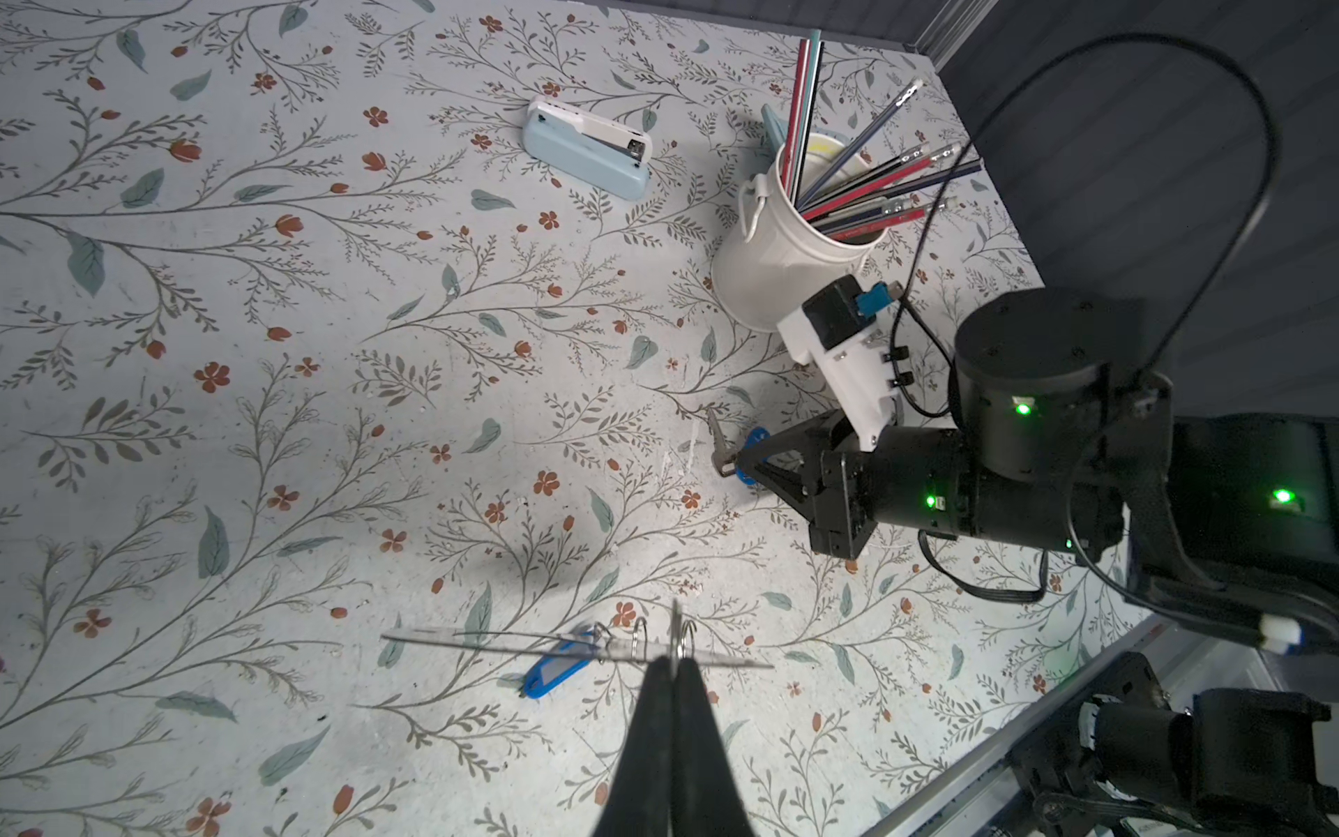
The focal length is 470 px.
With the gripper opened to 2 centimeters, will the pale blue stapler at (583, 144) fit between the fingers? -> no
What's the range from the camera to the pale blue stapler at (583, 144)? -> Maybe 38 centimeters.
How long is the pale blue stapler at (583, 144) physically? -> Approximately 10 centimeters.
